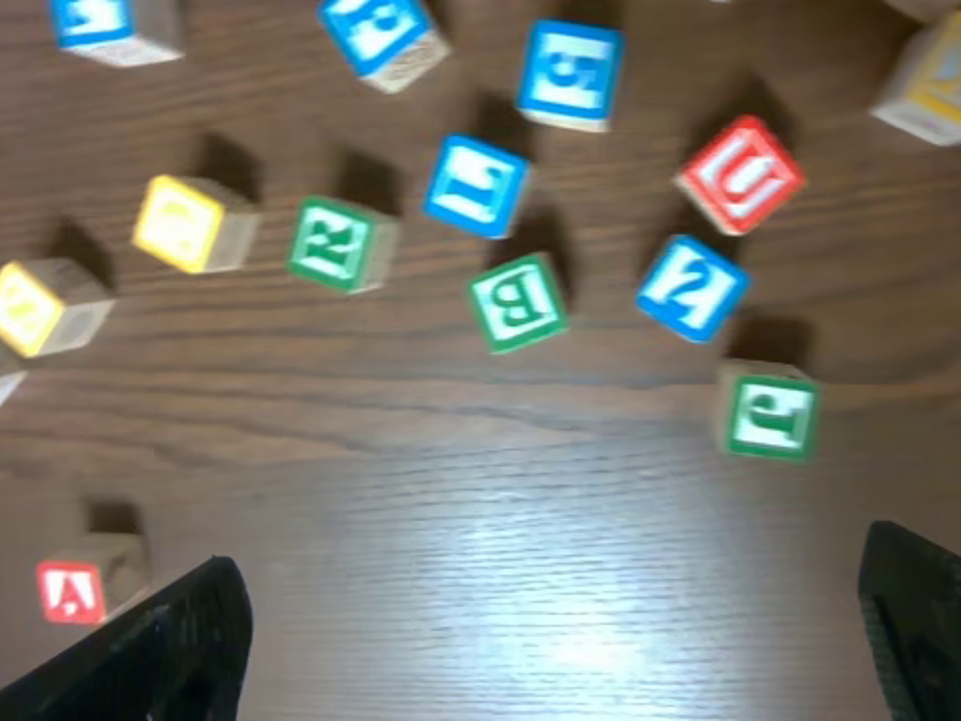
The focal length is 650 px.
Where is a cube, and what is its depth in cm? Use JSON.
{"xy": [741, 179], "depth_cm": 22.3}
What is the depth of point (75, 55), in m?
0.276
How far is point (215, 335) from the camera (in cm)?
29.2
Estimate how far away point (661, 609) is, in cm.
29.1
